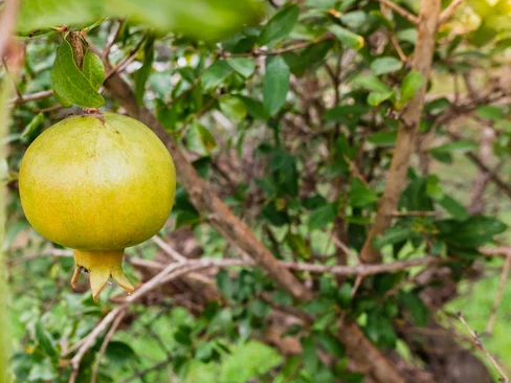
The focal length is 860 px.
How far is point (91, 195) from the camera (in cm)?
44.5
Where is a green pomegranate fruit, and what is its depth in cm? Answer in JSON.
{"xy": [98, 190], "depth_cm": 44.5}
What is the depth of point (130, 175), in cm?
45.2
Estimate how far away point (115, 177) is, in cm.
44.8
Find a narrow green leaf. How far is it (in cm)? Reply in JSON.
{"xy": [75, 79], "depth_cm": 43.9}
